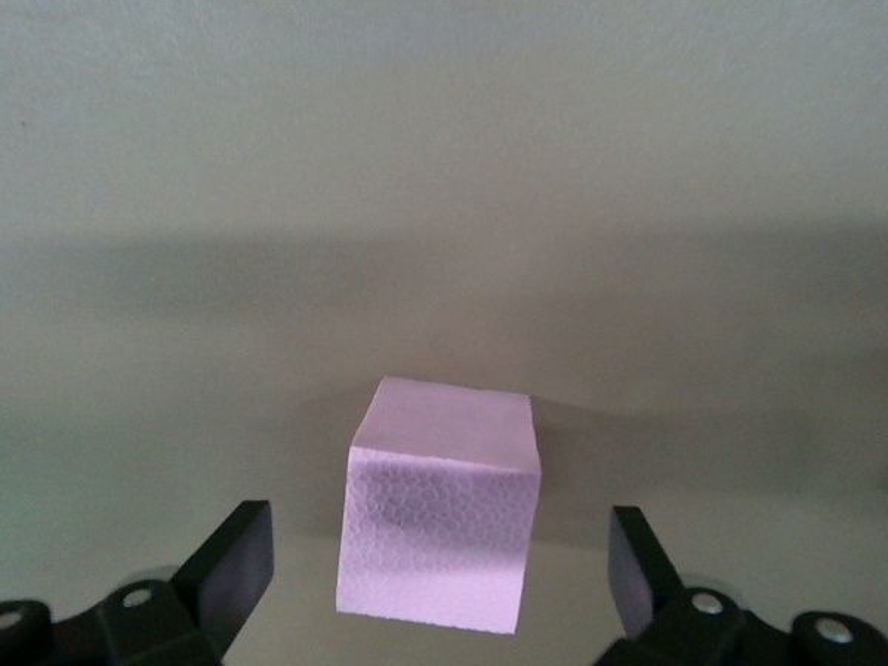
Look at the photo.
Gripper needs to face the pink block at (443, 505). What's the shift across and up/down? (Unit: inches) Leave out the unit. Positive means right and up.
0.0, 0.3
